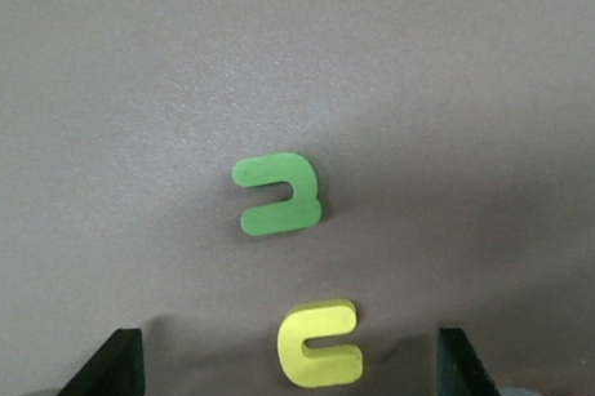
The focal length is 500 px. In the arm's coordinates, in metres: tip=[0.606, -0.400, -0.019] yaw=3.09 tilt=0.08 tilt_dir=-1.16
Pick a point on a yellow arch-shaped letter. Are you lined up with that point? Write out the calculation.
Yellow arch-shaped letter: pixel (309, 366)
Where the gripper would land: (291, 339)
Error right in the image ≈ 0.007 m
Error up in the image ≈ -0.002 m
Image right, in the arm's axes = (cos(yaw), sin(yaw)) = (cos(3.09), sin(3.09)) = (-0.999, 0.052)
Image up, in the arm's axes = (-sin(yaw), cos(yaw)) = (-0.052, -0.999)
Move = error right × image right + error up × image up = 0.007 × (-0.999, 0.052) + (-0.002) × (-0.052, -0.999) = (-0.007, 0.002) m
Target = tip + move = (0.606, -0.400) + (-0.007, 0.002) = (0.599, -0.398) m
Length of the move = √((-0.007)² + 0.002²) = 0.007 m
Lined up (within 0.02 m)? 0.007 < 0.02, so yes
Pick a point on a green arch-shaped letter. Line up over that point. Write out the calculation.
Green arch-shaped letter: pixel (294, 214)
Where the gripper would land: (291, 339)
Error right in the image ≈ 0.004 m
Error up in the image ≈ 0.043 m
Image right, in the arm's axes = (cos(yaw), sin(yaw)) = (cos(3.09), sin(3.09)) = (-0.999, 0.052)
Image up, in the arm's axes = (-sin(yaw), cos(yaw)) = (-0.052, -0.999)
Move = error right × image right + error up × image up = 0.004 × (-0.999, 0.052) + 0.043 × (-0.052, -0.999) = (-0.006, -0.043) m
Target = tip + move = (0.606, -0.400) + (-0.006, -0.043) = (0.600, -0.443) m
Length of the move = √((-0.006)² + (-0.043)²) = 0.043 m
Already lined up (within 0.02 m)? 0.043 ≥ 0.02, so no
